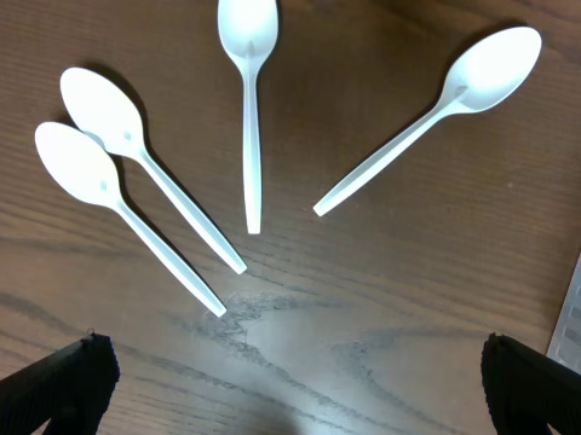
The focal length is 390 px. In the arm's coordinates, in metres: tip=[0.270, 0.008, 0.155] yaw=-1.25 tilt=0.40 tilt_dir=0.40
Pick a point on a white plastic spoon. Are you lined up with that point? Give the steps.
White plastic spoon: at (248, 19)
Where the gripper would land: (300, 253)
Offset right in the picture ≈ -0.033 m
Offset up in the picture ≈ 0.147 m
Picture right, in the arm's axes = (cos(yaw), sin(yaw)) = (cos(-1.25), sin(-1.25)) = (0.315, -0.949)
Picture up, in the arm's axes = (-sin(yaw), cos(yaw)) = (0.949, 0.315)
Move = offset right × picture right + offset up × picture up = -0.033 × (0.315, -0.949) + 0.147 × (0.949, 0.315) = (0.129, 0.078) m
Target = tip + move = (0.270, 0.008) + (0.129, 0.078) = (0.399, 0.086) m
Distance to move = √(0.129² + 0.078²) = 0.151 m
Lined up (within 0.02 m)? 0.151 ≥ 0.02, so no
